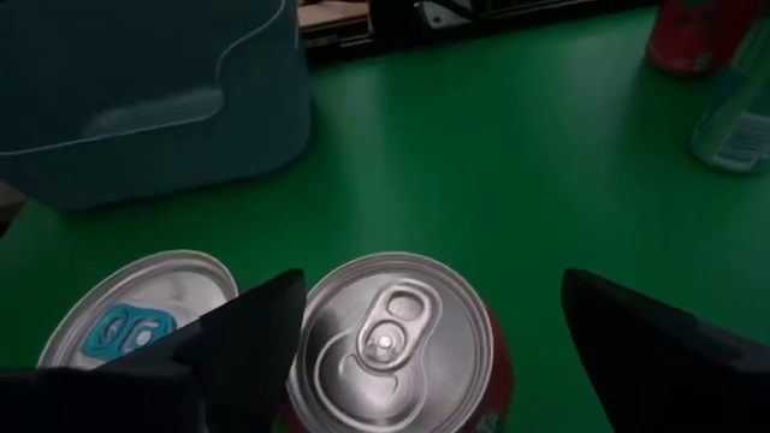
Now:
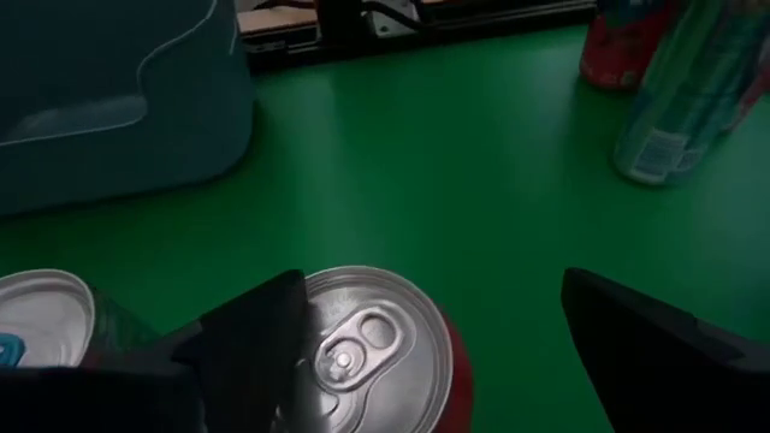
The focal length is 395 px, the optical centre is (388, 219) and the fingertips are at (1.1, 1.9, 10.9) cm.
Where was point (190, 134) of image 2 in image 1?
[259, 127]
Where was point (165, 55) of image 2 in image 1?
[239, 51]
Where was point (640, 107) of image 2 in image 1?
[727, 91]
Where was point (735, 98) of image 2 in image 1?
out of view
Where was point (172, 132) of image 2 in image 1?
[243, 126]
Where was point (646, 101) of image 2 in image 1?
[735, 84]
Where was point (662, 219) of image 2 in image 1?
[749, 209]
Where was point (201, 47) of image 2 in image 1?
[272, 40]
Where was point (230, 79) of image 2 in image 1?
[295, 73]
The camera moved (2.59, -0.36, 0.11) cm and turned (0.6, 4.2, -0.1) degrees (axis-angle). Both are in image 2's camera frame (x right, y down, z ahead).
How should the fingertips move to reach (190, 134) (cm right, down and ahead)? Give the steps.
Same point in image 1: (259, 127)
Lens distortion: small
With the camera's turn undone = (259, 127) rotated by (-0.6, -4.2, 0.1) degrees = (227, 129)
Disparity in x = 227 − 190 = 37 px
Pixels from centre = 227 − 388 = -161 px
Depth = (focal length × move right − pixels from centre × move ahead) / disparity = (395 × 2.59 − (-161) × 0.11) / 37 = (1023.05 − (-17.71)) / 37 = 1040.76 / 37 = 28.1 cm
Right of the camera ≈ -14.2 cm
Down from the camera ≈ -6.2 cm
Offset = (right, down, depth) − fingertips = (-14.2, -6.2, 28.1) − (1.1, 1.9, 10.9) = (-15.3, -8.1, 17.2) cm
Between the fingers? no
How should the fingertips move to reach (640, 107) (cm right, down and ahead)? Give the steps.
Same point in image 1: (727, 91)
Lens distortion: small
With the camera's turn undone = (727, 91) rotated by (-0.6, -4.2, 0.1) degrees = (679, 103)
Disparity in x = 679 − 640 = 39 px
Pixels from centre = 679 − 388 = 291 px
Depth = (focal length × move right − pixels from centre × move ahead) / disparity = (395 × 2.59 − 291 × 0.11) / 39 = (1023.05 − 32.01) / 39 = 991.04 / 39 = 25.4 cm
Right of the camera ≈ 16.5 cm
Down from the camera ≈ -7.3 cm
Offset = (right, down, depth) − fingertips = (16.5, -7.3, 25.4) − (1.1, 1.9, 10.9) = (15.4, -9.2, 14.5) cm
Between the fingers? no
